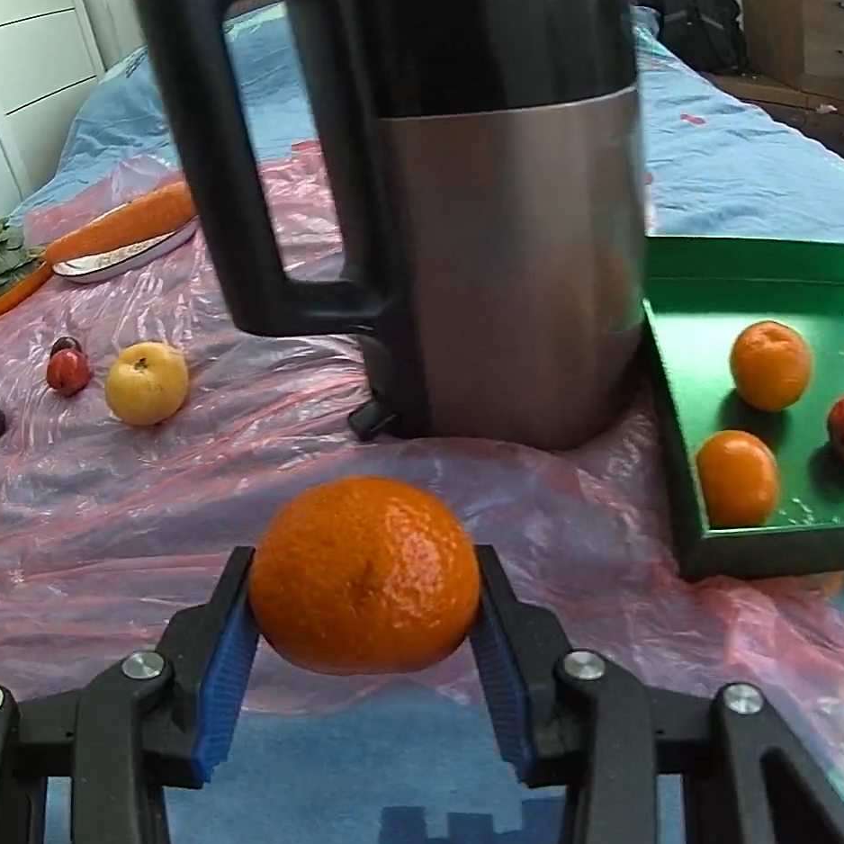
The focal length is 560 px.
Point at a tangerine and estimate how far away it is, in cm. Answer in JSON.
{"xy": [365, 573], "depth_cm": 9.0}
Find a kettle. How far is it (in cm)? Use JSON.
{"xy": [460, 21], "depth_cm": 13.3}
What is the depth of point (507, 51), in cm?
13.7
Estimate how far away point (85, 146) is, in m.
1.102
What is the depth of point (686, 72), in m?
0.864
